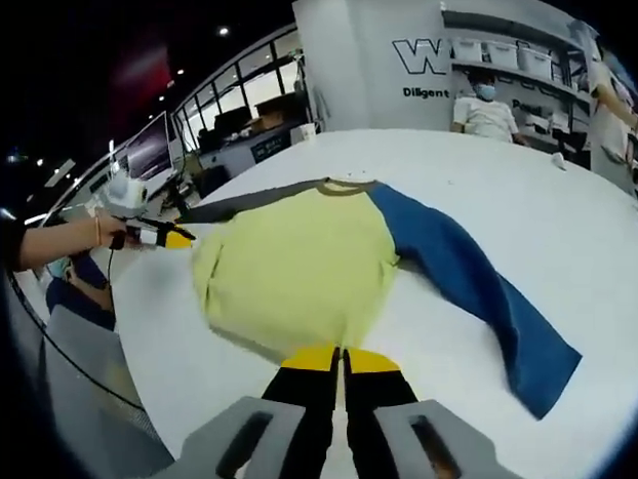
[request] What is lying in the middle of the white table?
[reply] A long-sleeved shirt
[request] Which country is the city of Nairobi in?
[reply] Kenya
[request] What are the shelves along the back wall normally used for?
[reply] Storing things
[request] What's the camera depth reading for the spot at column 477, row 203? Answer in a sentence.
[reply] The spot at column 477, row 203 sits about 30.1 centimetres away.
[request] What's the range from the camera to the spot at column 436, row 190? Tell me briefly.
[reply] Roughly 36.5 centimetres from the viewpoint.
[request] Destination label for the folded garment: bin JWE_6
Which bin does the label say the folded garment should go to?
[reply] Bin JWE_6
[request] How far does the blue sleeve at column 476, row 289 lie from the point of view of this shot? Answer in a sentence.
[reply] It's 16.5 centimetres away.
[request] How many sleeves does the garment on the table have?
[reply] It has two sleeves.
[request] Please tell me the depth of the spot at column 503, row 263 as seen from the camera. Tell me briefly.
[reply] Maybe 19.3 centimetres.
